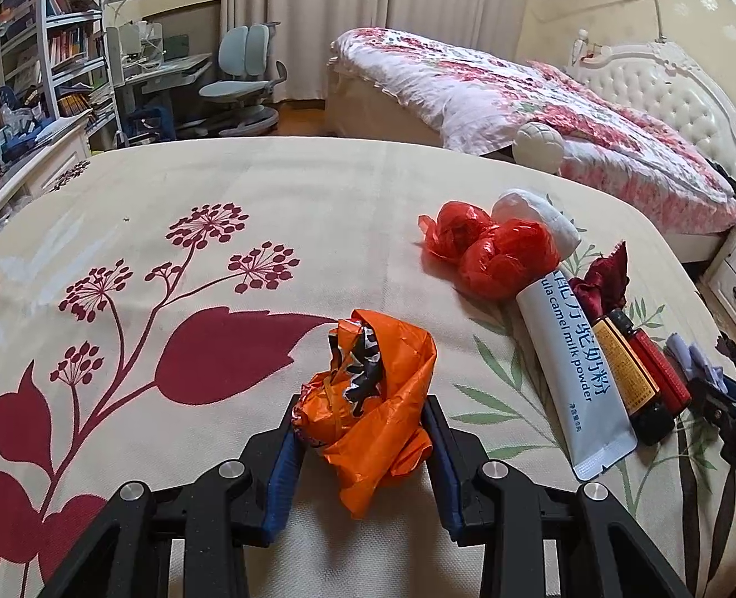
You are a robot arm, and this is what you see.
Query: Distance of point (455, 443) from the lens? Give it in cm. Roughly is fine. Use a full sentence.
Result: In camera coordinates, point (455, 443) has a depth of 8 cm.
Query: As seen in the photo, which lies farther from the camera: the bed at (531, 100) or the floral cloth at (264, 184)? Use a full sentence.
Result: Between the bed at (531, 100) and the floral cloth at (264, 184), the more distant from the lens is the bed.
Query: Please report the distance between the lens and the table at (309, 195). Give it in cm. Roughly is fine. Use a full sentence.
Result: In this image, the depth of the table at (309, 195) is roughly 24 cm.
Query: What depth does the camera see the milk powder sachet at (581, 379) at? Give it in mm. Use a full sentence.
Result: From the lens, the milk powder sachet at (581, 379) is about 123 mm away.
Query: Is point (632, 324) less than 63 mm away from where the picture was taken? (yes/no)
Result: no
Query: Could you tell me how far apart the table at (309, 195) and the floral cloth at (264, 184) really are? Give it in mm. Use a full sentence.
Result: The vector from the table at (309, 195) to the floral cloth at (264, 184) has a length of 41 mm.
